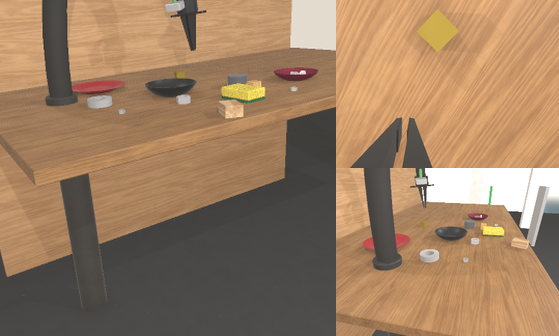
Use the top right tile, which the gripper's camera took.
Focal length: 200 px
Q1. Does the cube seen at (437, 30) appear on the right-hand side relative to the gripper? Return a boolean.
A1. true

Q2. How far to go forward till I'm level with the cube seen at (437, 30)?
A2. about 53 mm

